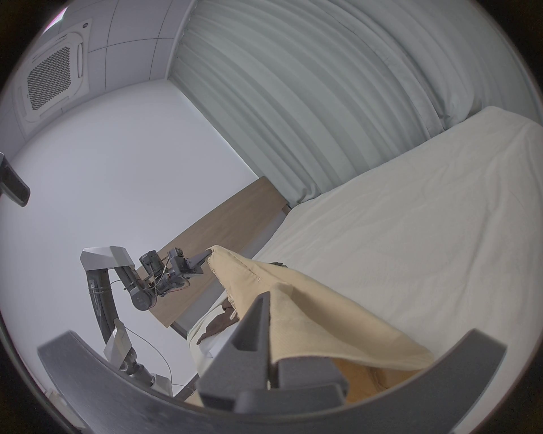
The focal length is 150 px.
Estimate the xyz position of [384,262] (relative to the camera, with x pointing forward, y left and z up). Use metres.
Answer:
(0.319, -0.300, -0.121)

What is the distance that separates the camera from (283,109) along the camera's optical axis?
102.6 cm

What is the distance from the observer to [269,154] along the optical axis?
4.353 feet

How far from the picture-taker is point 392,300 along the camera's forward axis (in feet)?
0.738

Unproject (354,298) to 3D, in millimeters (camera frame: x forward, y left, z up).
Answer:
(304, -207, -201)

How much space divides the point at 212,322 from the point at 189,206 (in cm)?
88.3

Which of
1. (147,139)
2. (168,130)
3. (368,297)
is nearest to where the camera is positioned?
(368,297)

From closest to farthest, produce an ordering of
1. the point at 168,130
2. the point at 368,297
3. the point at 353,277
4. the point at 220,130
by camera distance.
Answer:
the point at 368,297 < the point at 353,277 < the point at 168,130 < the point at 220,130

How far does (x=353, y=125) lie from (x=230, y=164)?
1.168 meters

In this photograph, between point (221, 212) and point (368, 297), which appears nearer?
point (368, 297)

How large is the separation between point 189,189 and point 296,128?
40.43 inches

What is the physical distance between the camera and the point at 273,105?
1060 millimetres

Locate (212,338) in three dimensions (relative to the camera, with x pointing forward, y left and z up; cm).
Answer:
(44.7, 22.9, -47.5)

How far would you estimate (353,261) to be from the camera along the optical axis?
16.18 inches

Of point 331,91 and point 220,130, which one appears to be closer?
point 331,91

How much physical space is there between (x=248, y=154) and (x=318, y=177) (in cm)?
72.7

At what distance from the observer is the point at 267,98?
1032 millimetres

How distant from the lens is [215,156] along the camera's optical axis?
1368 mm

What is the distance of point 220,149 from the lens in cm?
142.8

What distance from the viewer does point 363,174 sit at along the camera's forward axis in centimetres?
94.2

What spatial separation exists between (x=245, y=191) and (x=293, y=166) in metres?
0.502

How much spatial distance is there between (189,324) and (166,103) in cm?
216.3
